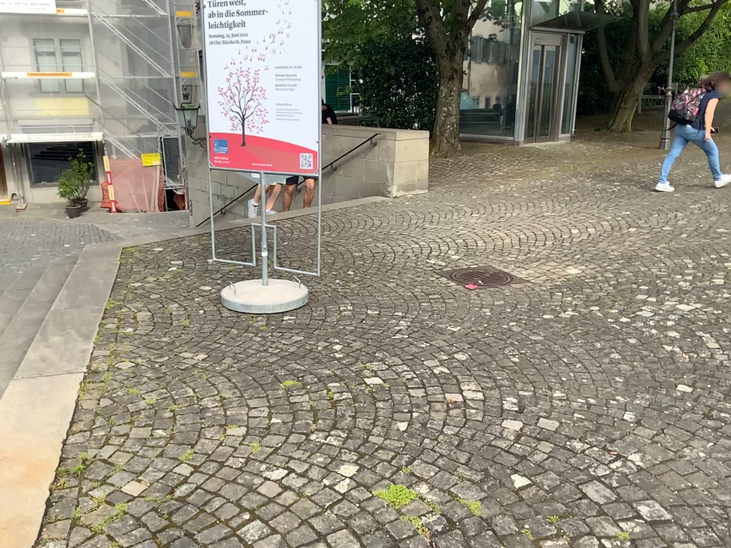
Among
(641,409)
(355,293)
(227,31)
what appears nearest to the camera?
(641,409)

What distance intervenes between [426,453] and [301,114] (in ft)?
8.21

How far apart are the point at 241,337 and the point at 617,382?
2.17 meters

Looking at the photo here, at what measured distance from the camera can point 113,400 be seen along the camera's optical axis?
3.03m

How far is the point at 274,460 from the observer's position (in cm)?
258

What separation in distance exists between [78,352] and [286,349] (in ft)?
3.87

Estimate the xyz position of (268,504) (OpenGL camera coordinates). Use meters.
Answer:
(-0.35, -0.84, -2.30)

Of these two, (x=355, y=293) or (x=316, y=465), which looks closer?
(x=316, y=465)

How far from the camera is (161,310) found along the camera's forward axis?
4.32 meters

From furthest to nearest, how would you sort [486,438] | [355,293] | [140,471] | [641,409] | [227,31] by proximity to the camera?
[355,293], [227,31], [641,409], [486,438], [140,471]

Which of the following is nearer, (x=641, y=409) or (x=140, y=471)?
(x=140, y=471)

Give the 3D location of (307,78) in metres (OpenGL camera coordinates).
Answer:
(-0.38, 1.28, -4.16)

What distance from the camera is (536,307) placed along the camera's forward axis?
4.44 meters

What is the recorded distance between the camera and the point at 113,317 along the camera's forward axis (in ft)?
13.7

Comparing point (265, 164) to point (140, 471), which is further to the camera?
point (265, 164)

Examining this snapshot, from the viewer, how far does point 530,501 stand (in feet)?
7.72

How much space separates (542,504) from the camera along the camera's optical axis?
233 cm

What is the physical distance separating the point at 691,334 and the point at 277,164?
289 cm

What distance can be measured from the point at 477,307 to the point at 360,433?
1903 mm

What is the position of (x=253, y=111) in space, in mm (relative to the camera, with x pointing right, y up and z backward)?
(-775, 1128, -4390)

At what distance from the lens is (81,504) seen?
7.41 ft

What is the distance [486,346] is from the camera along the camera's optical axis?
3.83 metres

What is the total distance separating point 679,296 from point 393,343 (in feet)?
7.22
